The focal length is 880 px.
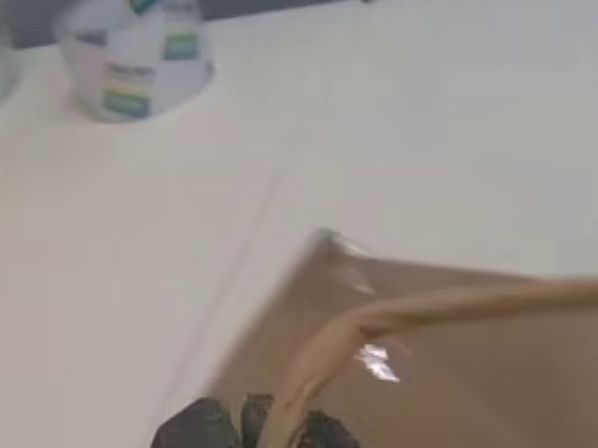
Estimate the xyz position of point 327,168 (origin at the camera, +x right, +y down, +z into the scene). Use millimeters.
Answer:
(13, -26, 445)

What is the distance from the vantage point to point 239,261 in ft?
1.302

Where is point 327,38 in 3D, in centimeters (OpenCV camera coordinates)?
(1.6, -11.5, 57.4)

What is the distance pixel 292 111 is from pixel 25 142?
0.593ft

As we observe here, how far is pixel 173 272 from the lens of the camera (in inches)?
15.76

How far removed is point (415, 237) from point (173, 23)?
9.12 inches

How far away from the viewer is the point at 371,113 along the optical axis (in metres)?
0.481

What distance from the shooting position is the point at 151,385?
33.8cm

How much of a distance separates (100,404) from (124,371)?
0.77 inches

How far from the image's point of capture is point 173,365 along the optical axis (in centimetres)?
34.6

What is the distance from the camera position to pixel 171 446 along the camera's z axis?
7.5cm

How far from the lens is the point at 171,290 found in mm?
390

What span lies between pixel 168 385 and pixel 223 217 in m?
0.117

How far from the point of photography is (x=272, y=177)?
452mm

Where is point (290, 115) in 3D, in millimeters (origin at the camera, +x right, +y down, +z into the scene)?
(-7, -59, 501)

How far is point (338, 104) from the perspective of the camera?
497mm
